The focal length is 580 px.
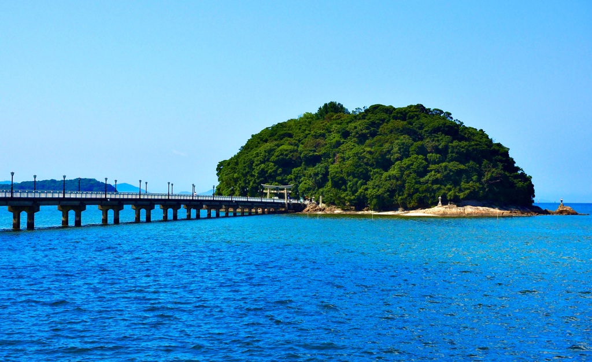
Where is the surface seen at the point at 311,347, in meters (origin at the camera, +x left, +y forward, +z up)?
(-0.60, 22.72, -6.50)

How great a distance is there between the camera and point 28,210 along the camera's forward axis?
7512 cm

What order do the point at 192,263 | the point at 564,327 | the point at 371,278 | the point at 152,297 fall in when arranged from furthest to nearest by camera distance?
the point at 192,263, the point at 371,278, the point at 152,297, the point at 564,327

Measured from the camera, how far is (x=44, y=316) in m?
26.8

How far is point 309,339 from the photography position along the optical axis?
23.8m

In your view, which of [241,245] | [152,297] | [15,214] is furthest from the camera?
[15,214]

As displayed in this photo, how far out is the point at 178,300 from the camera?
30.7m

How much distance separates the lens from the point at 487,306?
30.1 m

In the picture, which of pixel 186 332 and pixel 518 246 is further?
pixel 518 246

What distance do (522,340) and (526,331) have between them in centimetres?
153

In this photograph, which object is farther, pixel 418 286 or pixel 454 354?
pixel 418 286

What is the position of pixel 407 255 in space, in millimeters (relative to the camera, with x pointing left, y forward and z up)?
(-10136, 52719, -6757)

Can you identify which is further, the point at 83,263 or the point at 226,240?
the point at 226,240

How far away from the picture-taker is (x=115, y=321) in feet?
85.7

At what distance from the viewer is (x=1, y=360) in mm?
20781

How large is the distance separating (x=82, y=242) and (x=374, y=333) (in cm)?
4432

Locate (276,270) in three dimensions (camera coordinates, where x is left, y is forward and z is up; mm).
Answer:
(1398, 42000, -6468)

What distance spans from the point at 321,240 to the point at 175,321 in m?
42.3

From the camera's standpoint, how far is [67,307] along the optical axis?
93.7 feet

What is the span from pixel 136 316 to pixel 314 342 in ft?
29.3

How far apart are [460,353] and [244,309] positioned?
1108 cm

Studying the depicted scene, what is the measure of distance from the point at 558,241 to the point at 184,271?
51146 millimetres

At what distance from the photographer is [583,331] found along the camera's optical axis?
2545 cm
